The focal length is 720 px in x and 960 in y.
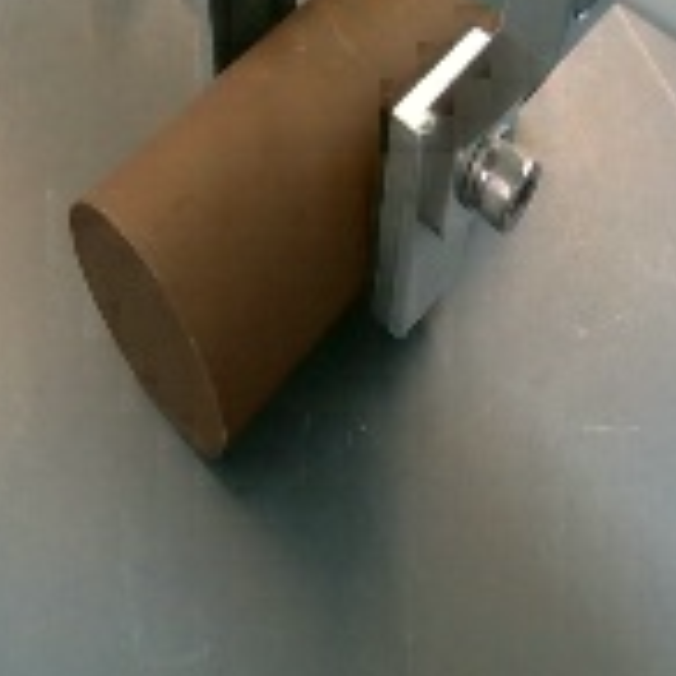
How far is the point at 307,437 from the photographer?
13.7 centimetres

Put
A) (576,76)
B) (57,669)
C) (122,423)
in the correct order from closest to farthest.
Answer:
(57,669) < (122,423) < (576,76)

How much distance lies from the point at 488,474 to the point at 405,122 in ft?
0.171

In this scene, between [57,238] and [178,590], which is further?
[57,238]

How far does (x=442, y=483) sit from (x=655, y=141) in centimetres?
8.9

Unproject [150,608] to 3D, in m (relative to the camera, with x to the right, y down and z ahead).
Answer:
(-0.032, 0.035, 0.121)

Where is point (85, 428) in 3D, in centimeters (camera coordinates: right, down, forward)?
(-4.8, 1.3, 13.5)

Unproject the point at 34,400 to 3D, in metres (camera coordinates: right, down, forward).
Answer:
(-0.059, 0.009, 0.137)

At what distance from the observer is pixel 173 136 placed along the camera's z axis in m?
0.127

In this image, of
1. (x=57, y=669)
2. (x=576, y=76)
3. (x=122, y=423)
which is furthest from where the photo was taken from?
(x=576, y=76)

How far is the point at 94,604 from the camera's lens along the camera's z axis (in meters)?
0.121

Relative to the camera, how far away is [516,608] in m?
0.125

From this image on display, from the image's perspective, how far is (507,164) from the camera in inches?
4.55

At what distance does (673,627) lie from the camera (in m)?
0.125

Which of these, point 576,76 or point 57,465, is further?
point 576,76

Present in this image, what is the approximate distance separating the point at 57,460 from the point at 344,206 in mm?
64

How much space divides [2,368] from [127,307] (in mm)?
31

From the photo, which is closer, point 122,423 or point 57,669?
point 57,669

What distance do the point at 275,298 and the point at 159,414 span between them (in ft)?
0.102

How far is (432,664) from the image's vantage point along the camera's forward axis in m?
0.120

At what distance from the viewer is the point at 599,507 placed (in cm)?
13.4

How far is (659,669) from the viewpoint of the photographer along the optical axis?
0.122 meters

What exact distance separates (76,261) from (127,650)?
6.5cm
